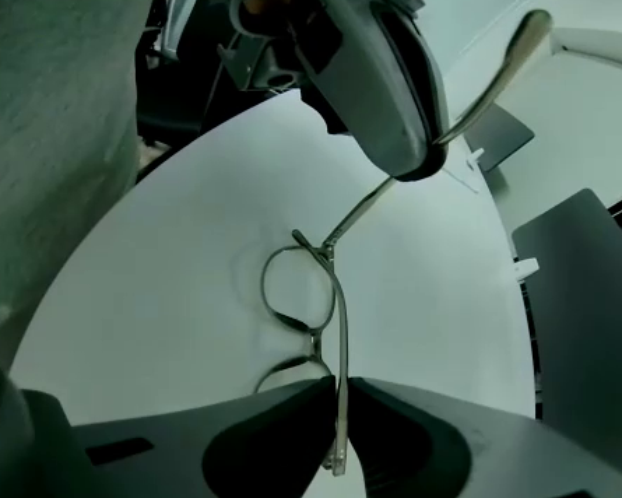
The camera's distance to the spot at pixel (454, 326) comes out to 0.195 meters.
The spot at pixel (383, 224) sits 0.223 meters from the camera.
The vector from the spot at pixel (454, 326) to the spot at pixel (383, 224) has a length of 0.144 meters.
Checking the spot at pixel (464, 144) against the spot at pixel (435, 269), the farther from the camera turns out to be the spot at pixel (464, 144).
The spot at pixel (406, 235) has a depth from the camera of 0.231 meters.
